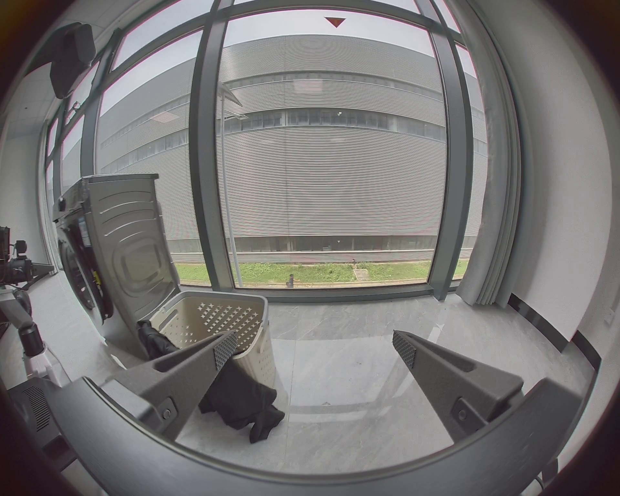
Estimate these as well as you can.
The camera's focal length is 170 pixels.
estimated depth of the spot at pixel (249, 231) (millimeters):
973
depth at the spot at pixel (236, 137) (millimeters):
778
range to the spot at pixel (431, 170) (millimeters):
841
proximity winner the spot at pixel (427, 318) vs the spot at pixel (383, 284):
spot at pixel (427, 318)
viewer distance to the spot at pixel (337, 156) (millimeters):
828
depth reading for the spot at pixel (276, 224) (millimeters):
961
